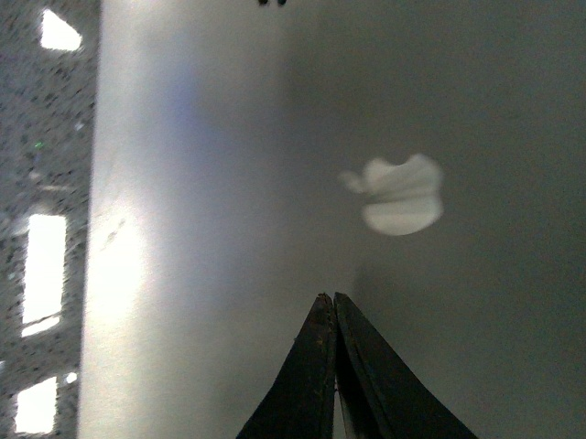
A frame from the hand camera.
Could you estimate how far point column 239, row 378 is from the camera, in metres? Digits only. 0.127
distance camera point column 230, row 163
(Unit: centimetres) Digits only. 13.2
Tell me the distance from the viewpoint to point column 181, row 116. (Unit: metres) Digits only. 0.131
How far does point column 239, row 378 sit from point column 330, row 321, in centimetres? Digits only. 5.9
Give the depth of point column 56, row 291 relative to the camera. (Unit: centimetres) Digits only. 12.6
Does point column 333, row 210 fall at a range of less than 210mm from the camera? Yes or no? Yes.
